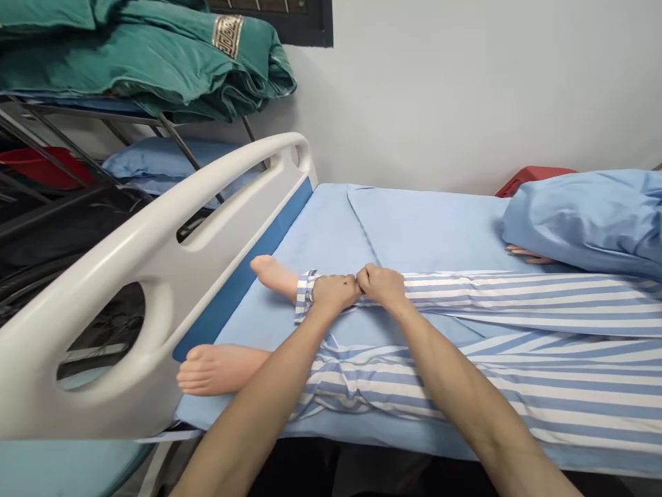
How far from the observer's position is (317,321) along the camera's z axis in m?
0.346

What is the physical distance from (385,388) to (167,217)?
1.397 feet

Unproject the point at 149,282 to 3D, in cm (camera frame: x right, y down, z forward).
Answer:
(-23.2, 5.9, 33.2)

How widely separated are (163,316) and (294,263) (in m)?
0.279

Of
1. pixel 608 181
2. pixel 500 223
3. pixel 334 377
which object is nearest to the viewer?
pixel 334 377

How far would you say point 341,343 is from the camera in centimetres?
40.9

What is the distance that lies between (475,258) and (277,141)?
2.165 ft

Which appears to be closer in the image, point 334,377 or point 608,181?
point 334,377

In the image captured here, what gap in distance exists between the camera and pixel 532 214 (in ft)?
1.491

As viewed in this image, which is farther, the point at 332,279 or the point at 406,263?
the point at 406,263

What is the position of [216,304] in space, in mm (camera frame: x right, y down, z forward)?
(-202, 135, 435)

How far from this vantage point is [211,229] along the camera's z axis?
40.9cm

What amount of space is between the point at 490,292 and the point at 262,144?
645 millimetres

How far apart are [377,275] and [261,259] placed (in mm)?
201

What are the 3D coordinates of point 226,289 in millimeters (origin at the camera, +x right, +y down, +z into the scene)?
(-193, 102, 450)

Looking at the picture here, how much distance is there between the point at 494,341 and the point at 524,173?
1.168 metres

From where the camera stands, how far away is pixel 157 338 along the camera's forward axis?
0.346 meters

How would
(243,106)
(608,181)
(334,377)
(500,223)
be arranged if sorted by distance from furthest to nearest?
1. (243,106)
2. (500,223)
3. (608,181)
4. (334,377)

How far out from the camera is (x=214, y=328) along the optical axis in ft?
1.440

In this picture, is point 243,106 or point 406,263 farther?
point 243,106

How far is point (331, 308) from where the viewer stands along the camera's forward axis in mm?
370

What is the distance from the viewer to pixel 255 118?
1.040m

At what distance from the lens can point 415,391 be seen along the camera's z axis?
27.9 centimetres
